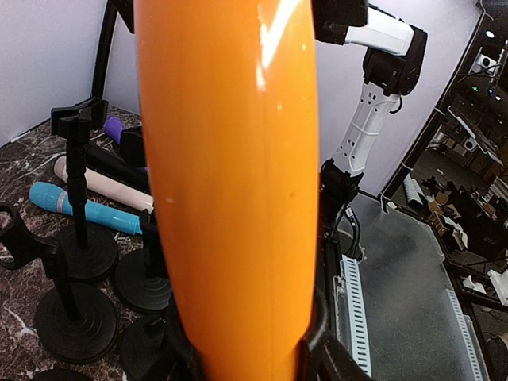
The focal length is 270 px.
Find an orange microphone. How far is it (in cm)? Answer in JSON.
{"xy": [228, 91], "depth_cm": 4.7}
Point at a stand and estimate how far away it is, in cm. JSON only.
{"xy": [89, 246], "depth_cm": 34.6}
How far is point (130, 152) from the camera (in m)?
0.232
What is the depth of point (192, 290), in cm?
6.1
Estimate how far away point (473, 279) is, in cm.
65.1
